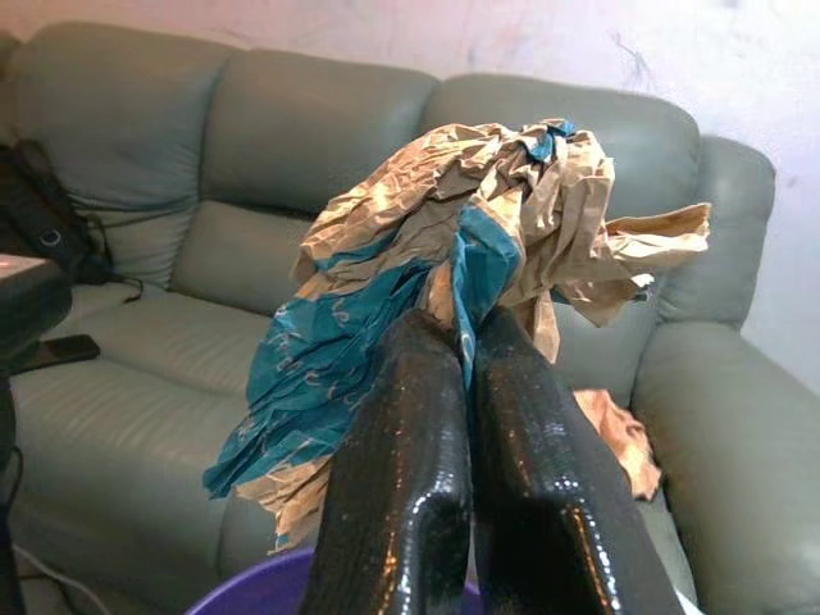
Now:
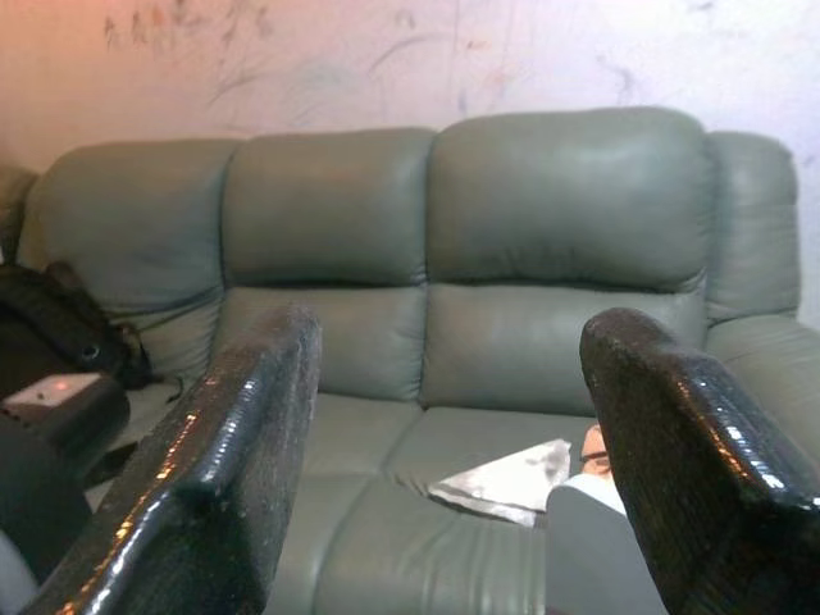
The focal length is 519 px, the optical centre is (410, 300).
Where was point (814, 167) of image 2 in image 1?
[794, 189]
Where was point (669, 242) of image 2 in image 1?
hidden
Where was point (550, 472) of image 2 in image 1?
hidden
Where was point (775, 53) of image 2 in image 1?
[786, 67]
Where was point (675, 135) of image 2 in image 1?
[670, 131]
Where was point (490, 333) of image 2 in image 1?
hidden
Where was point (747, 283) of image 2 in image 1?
[703, 289]
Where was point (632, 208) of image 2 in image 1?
[612, 195]
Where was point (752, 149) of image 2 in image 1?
[740, 160]
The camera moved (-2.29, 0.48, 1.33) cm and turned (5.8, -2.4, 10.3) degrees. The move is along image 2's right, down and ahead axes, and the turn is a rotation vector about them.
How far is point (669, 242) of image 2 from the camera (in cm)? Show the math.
Same point in image 1: hidden, so can't triangulate
Depth by eye ≈ 88.5 cm
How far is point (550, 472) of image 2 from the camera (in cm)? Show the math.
Same point in image 1: hidden, so can't triangulate
Depth by eye ≈ 76.4 cm
